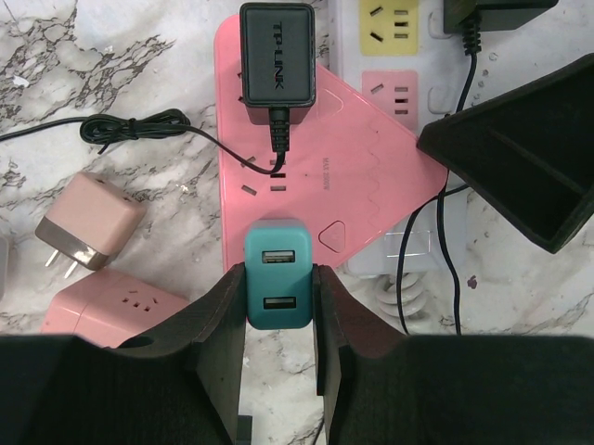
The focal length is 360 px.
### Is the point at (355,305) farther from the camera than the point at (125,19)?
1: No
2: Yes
1

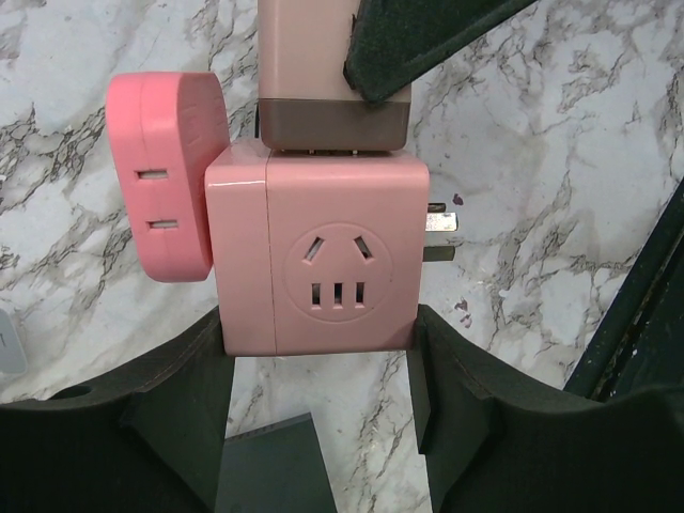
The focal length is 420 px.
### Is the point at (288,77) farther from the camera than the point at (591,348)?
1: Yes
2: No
2

